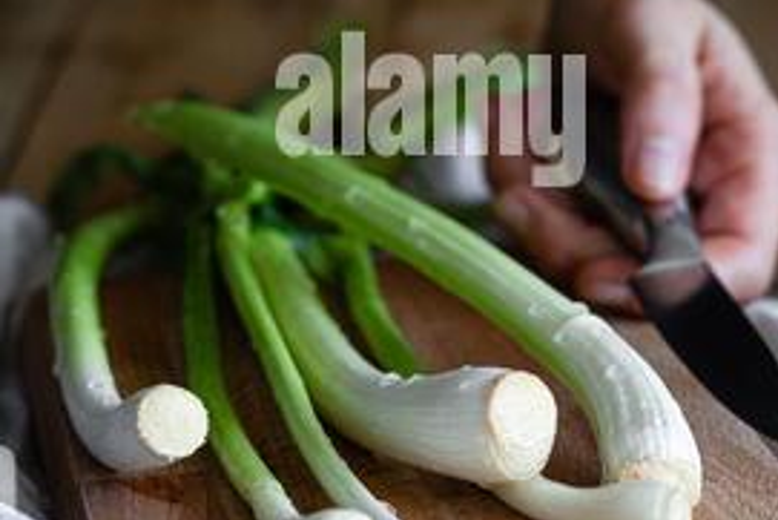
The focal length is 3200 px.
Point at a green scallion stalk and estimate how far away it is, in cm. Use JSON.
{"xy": [477, 282], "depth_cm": 121.8}
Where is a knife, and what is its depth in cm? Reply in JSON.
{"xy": [684, 288], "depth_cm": 123.1}
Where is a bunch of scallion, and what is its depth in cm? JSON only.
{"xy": [368, 386], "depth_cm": 115.0}
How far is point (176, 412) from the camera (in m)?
1.105
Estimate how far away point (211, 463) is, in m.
1.150
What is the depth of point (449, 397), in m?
1.096
